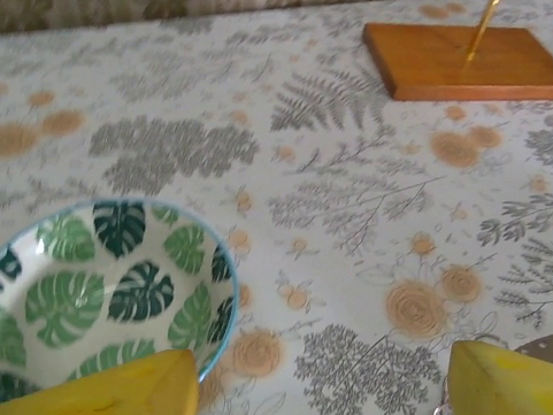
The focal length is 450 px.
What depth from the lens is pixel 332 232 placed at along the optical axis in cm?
32.2

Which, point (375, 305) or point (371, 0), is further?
point (371, 0)

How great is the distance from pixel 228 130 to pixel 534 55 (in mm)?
359

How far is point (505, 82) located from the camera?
1.440 feet

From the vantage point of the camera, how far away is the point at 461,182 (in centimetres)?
36.4

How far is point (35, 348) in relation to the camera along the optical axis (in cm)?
23.7

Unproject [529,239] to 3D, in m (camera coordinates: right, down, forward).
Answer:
(0.195, 0.025, 0.329)

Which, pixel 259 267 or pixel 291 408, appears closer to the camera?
pixel 291 408

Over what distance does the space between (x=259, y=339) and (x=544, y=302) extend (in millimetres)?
197

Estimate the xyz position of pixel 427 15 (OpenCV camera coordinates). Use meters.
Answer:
(0.193, -0.246, 0.555)

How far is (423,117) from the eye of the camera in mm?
417

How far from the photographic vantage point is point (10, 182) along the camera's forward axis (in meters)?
0.33

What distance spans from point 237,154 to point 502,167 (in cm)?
23.2

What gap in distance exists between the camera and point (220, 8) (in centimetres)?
52.1

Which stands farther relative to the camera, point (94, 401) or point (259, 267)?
point (259, 267)

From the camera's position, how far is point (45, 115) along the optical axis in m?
0.38

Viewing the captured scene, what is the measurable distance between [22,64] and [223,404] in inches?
14.12
